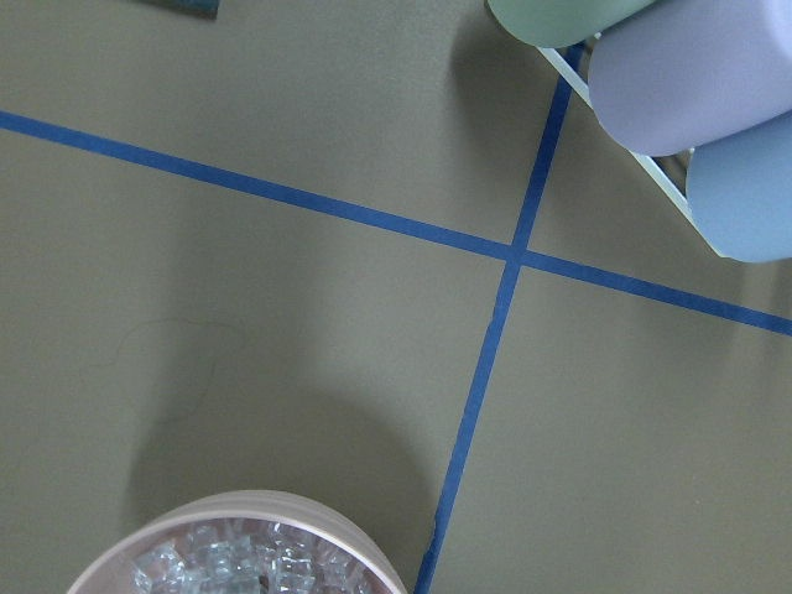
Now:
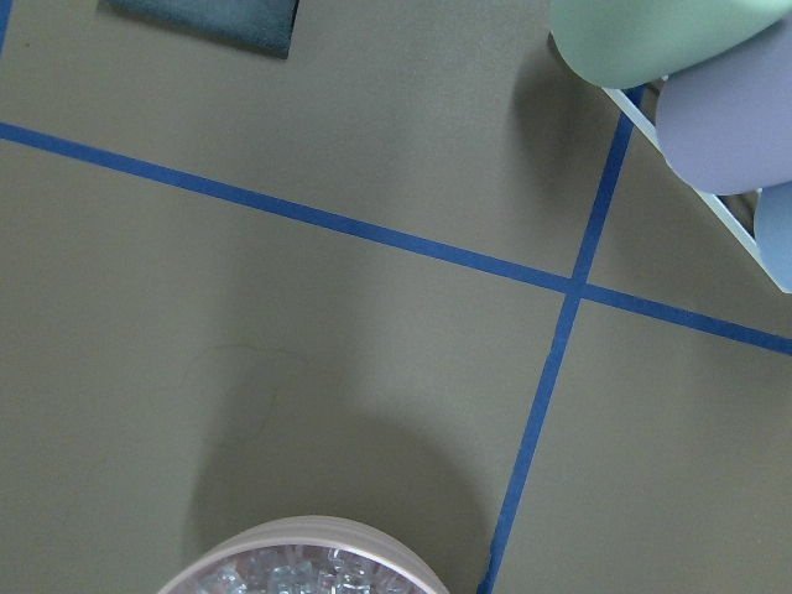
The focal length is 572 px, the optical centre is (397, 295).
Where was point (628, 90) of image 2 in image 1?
[562, 50]
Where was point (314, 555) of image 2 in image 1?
[254, 529]
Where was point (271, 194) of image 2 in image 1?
[203, 162]
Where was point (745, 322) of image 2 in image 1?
[682, 286]
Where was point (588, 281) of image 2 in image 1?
[528, 248]
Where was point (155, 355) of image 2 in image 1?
[85, 331]
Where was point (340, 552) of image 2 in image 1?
[281, 526]
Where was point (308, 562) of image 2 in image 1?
[248, 537]
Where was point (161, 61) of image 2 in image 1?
[82, 21]
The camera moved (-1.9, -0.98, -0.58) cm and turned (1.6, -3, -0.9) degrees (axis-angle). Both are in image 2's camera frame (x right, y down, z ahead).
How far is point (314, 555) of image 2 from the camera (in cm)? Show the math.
In image 1: (254, 529)
Lens distortion: small
Corrected for the turn = (254, 529) rotated by (-1.6, 3, 0.9) degrees = (280, 543)
Parallax in x = 280 - 314 = -34 px
Pixels from centre = 280 - 397 = -117 px
Depth = (focal length · move right - pixels from centre · move ahead) / parallax = (572 · (-1.9) - (-117) · (-0.58)) / (-34) = (-1086.8 - 67.86) / (-34) = -1154.66 / (-34) = 34.0 cm
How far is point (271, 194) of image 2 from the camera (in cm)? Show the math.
In image 1: (203, 162)
Lens distortion: small
Corrected for the turn = (203, 162) rotated by (-1.6, 3, 0.9) degrees = (239, 178)
Parallax in x = 239 - 271 = -32 px
Pixels from centre = 239 - 397 = -158 px
Depth = (focal length · move right - pixels from centre · move ahead) / parallax = (572 · (-1.9) - (-158) · (-0.58)) / (-32) = (-1086.8 - 91.64) / (-32) = -1178.44 / (-32) = 36.8 cm
